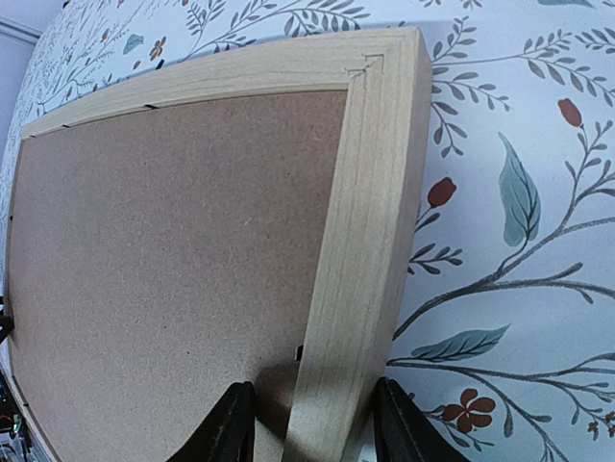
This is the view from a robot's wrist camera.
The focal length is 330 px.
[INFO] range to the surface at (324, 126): 95 mm
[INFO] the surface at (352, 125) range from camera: 83 mm
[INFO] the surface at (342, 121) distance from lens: 92 mm
